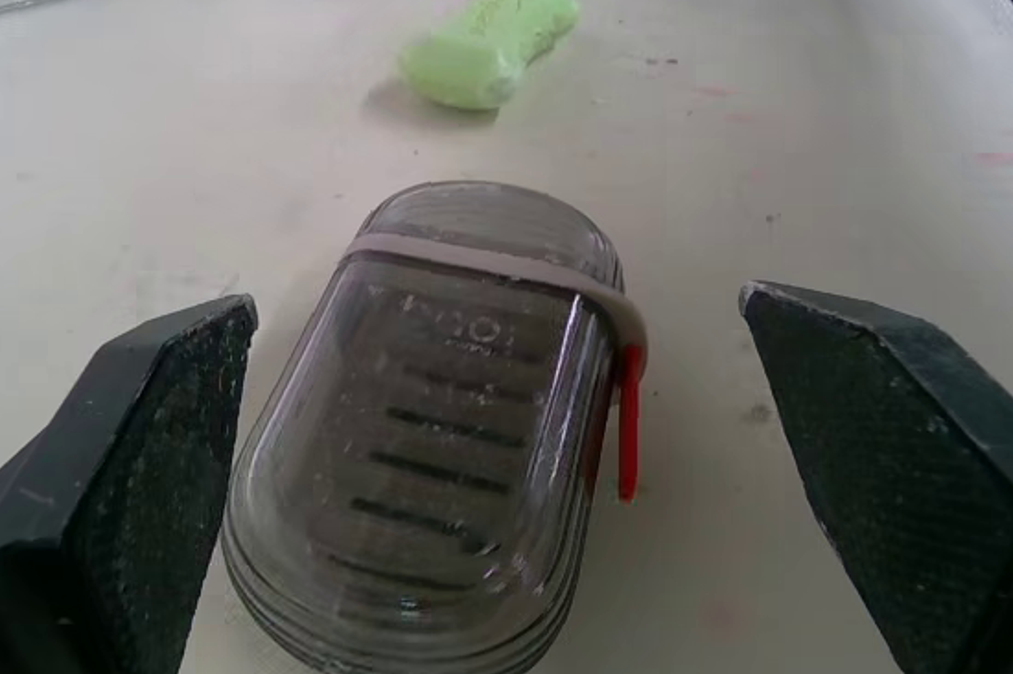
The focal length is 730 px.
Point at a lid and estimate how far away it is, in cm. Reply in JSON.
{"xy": [404, 531], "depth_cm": 11.7}
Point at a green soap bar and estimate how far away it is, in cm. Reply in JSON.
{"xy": [470, 65], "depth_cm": 26.0}
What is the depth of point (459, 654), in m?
0.11
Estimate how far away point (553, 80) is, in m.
0.29
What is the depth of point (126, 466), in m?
0.06
